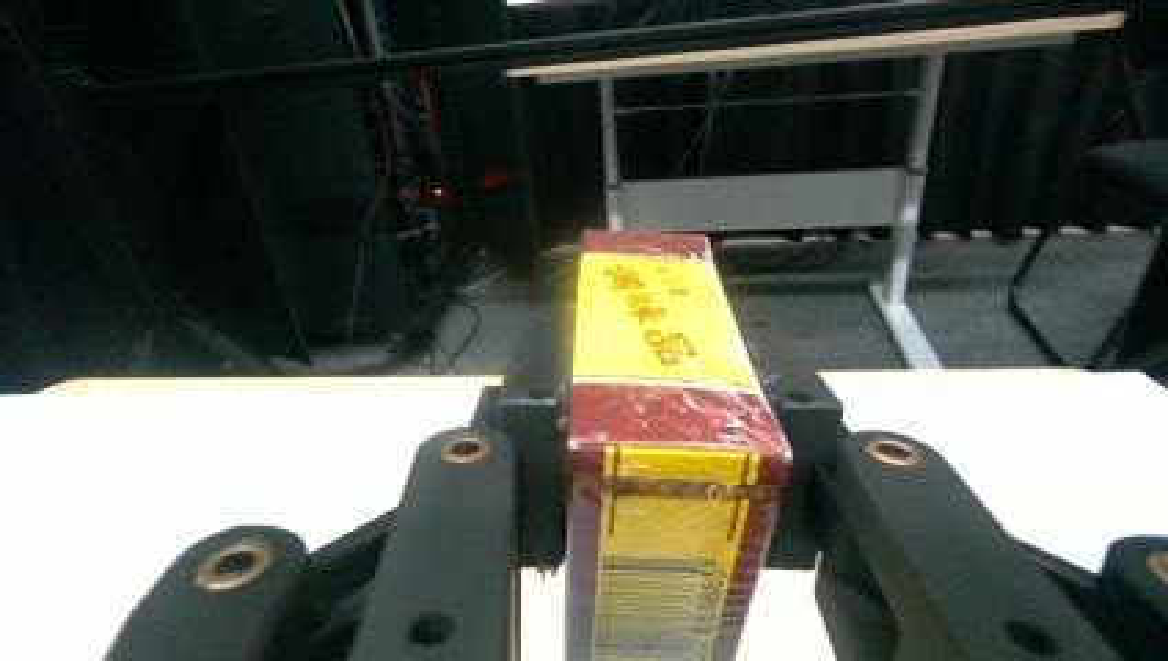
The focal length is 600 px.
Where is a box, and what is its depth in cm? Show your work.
Position in the image: (679, 450)
Edges: (568, 446), (789, 446)
Size in the image = 789 − 568 = 221 px
Real size ≈ 2.3 cm
Depth = focal length × real size ÷ size in the image = 600 × 2.3 ÷ 221 = 6.2 cm
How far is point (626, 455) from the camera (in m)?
0.062
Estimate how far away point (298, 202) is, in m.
1.485
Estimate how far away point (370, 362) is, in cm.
170.1
